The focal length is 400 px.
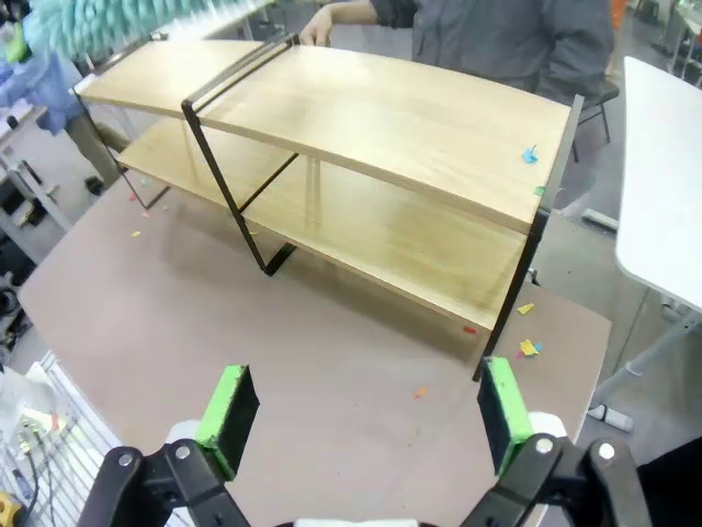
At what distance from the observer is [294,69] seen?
469 mm

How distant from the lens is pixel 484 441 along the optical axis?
0.50 metres

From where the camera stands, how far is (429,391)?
558 millimetres

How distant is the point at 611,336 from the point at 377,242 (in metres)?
1.34

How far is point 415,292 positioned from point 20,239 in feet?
7.02

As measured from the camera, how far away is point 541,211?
0.28m

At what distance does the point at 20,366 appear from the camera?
1.59m

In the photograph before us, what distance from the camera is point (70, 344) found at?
66.8 cm

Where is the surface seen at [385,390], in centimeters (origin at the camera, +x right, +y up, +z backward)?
(5.0, -17.7, -56.7)

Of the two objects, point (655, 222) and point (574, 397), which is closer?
point (574, 397)

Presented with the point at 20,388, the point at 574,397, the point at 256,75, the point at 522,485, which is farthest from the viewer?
the point at 20,388

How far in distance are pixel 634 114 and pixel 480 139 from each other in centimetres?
100.3

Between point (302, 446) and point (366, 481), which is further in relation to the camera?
point (302, 446)

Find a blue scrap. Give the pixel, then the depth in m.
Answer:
[529, 154], 0.335 m

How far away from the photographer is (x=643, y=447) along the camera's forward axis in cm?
107.2

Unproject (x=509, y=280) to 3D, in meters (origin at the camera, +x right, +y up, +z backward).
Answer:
(0.194, -0.012, -0.462)

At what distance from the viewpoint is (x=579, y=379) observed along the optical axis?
0.53 m

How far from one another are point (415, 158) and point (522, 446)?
0.29 metres
